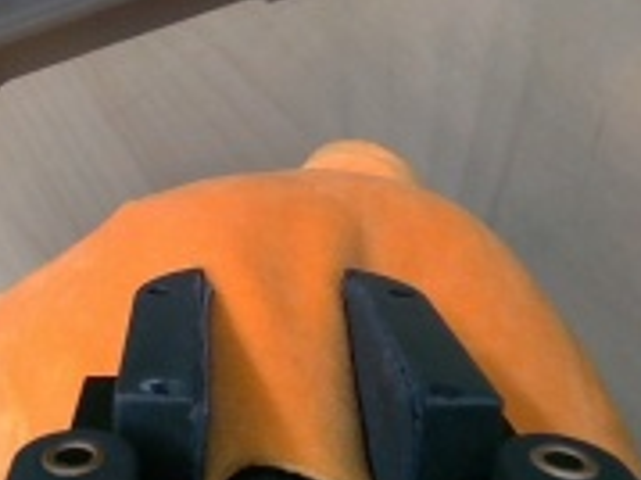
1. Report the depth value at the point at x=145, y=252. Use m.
approximately 0.121 m
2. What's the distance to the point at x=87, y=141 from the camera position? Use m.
approximately 0.268 m
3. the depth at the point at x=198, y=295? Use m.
approximately 0.094 m
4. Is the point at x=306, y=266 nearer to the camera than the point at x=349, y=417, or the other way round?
the point at x=349, y=417
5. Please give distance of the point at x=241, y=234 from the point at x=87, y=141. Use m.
approximately 0.168 m
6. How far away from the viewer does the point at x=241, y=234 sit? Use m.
approximately 0.120 m
